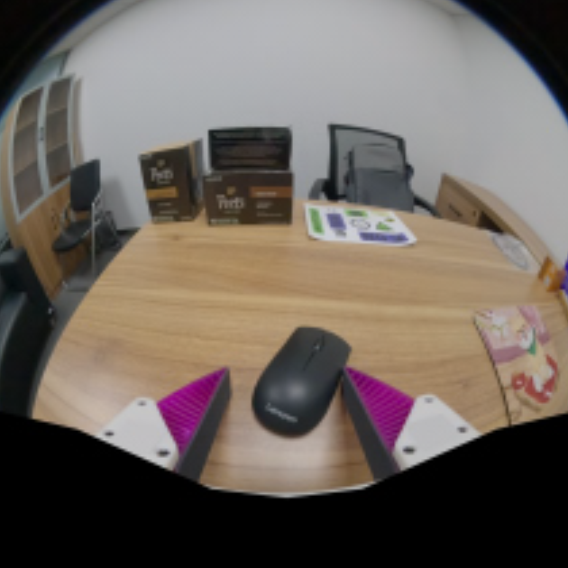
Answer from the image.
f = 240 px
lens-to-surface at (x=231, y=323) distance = 0.243 metres
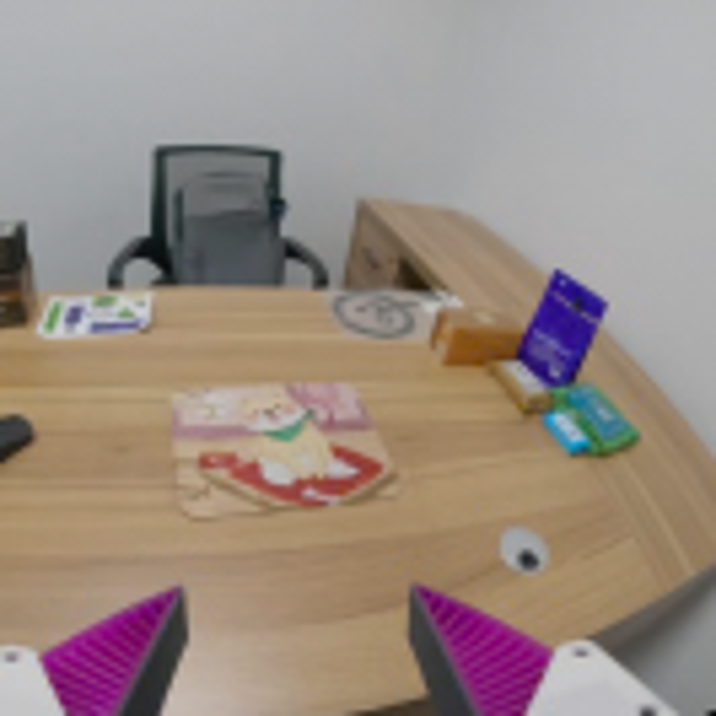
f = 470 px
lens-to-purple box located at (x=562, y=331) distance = 0.790 metres
